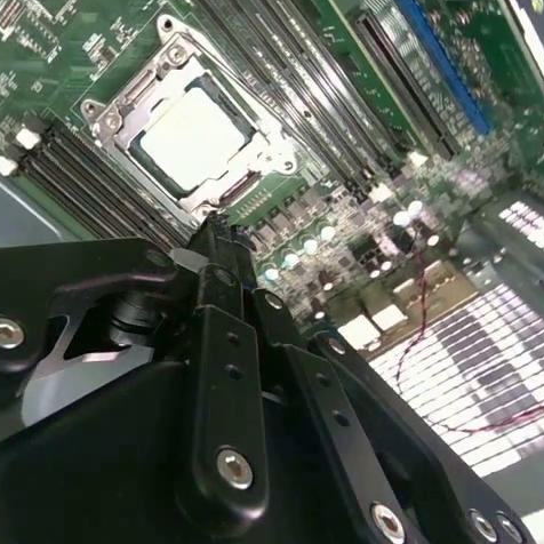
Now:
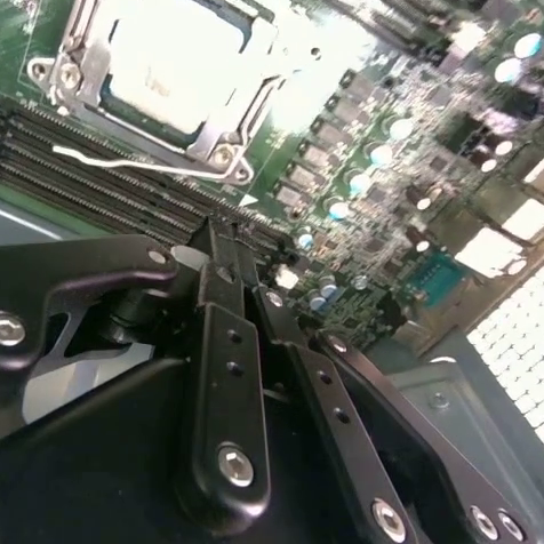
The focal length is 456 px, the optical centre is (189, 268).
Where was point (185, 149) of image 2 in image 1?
[178, 199]
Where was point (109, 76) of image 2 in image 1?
[143, 132]
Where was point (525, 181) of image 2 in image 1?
[394, 291]
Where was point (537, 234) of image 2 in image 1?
[390, 328]
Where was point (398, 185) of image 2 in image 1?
[315, 268]
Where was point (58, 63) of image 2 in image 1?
[108, 110]
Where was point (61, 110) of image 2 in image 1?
[96, 141]
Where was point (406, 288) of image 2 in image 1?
hidden
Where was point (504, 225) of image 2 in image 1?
[373, 317]
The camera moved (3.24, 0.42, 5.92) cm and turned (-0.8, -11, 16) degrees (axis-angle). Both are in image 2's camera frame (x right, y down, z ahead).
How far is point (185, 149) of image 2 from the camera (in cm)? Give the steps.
Same point in image 1: (178, 199)
Lens distortion: small
With the camera's turn undone = (178, 199) rotated by (0.8, 11, -16) degrees = (245, 185)
Disparity in x = 245 - 185 = 60 px
Pixels from centre = 245 - 189 = 56 px
Depth = (focal length * move right - pixels from centre * move ahead) / disparity = (456 * 3.24 - 56 * 5.92) / 60 = (1477.44 - 331.52) / 60 = 1145.92 / 60 = 19.1 cm
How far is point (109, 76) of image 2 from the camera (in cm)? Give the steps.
Same point in image 1: (143, 132)
Lens distortion: small
With the camera's turn undone = (143, 132) rotated by (0.8, 11, -16) degrees = (193, 132)
Disparity in x = 193 - 109 = 84 px
Pixels from centre = 193 - 189 = 4 px
Depth = (focal length * move right - pixels from centre * move ahead) / disparity = (456 * 3.24 - 4 * 5.92) / 84 = (1477.44 - 23.68) / 84 = 1453.76 / 84 = 17.3 cm
